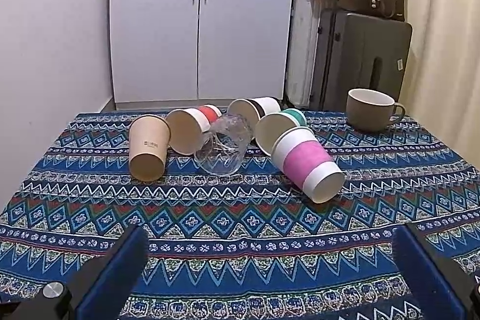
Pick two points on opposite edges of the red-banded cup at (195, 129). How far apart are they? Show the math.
Actual size ≈ 6.5 cm
Endpoints: (192, 107), (198, 149)
Size in pixels = √((198 − 192)² + (149 − 107)²) = 42 px
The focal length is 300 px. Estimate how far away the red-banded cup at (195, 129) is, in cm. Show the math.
Depth = focal length × actual size / size in pixels = 300 × 6.5 / 42 = 46.4 cm
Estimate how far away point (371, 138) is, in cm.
58.1
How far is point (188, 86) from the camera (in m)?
1.639
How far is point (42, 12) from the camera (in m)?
0.740
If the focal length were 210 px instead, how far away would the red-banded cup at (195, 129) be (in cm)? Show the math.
Depth = focal length × actual size / size in pixels = 210 × 6.5 / 42 = 32.5 cm
